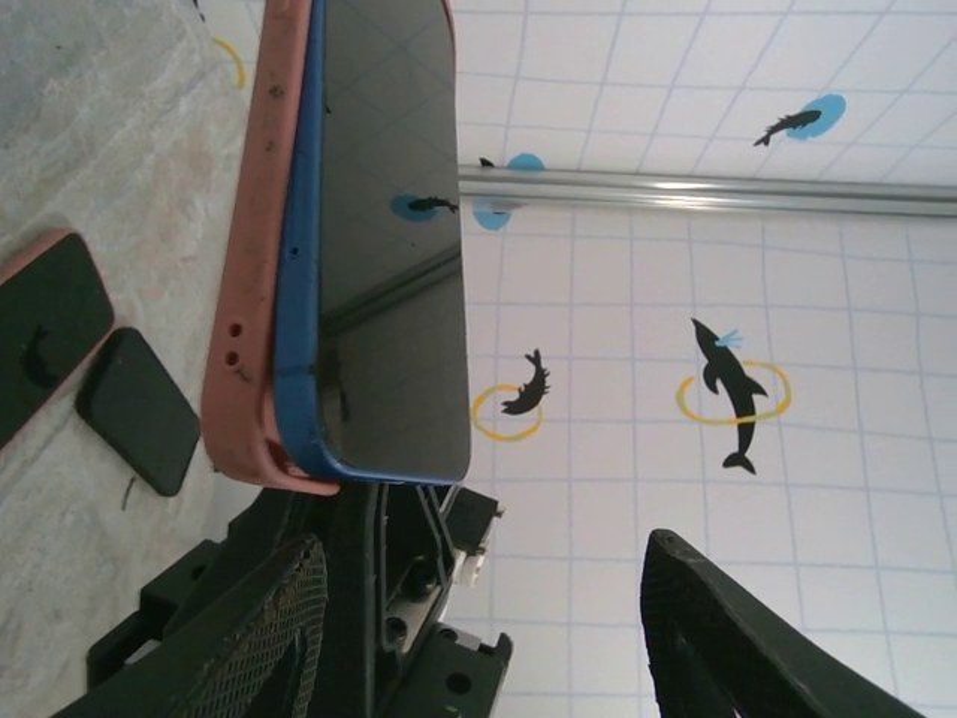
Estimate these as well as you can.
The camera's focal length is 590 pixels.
1. If the photo were mistakenly rotated 180 degrees and then flipped top-to-bottom, which side of centre would the pink-cased phone at (237, 415) be on, left or right?
right
2. As a diptych made by cutting this image in two, which panel omits the pink-cased phone at (237, 415), left or right?
right
